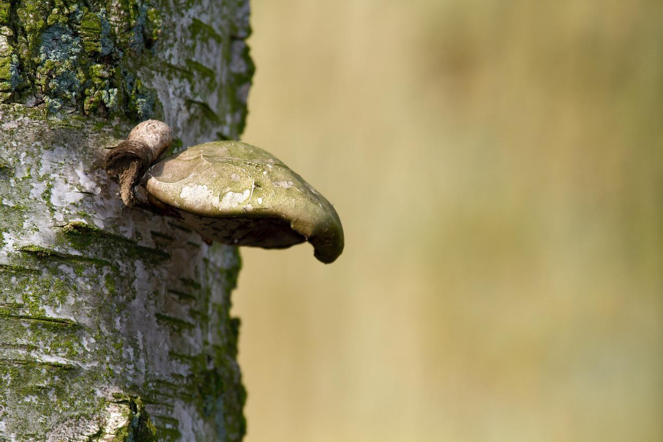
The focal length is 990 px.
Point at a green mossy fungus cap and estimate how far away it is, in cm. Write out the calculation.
Pixel: (246, 199)
Edge pixels: (150, 167), (341, 233)
Span in the image = sqrt((341 - 150)**2 + (233 - 167)**2) = 202 px
Physical span ~ 12.0 cm
Depth = focal length * physical span / span in the image = 990 * 12.0 / 202 = 58.8 cm
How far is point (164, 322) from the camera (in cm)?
64.3
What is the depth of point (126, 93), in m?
0.627
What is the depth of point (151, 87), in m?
0.648
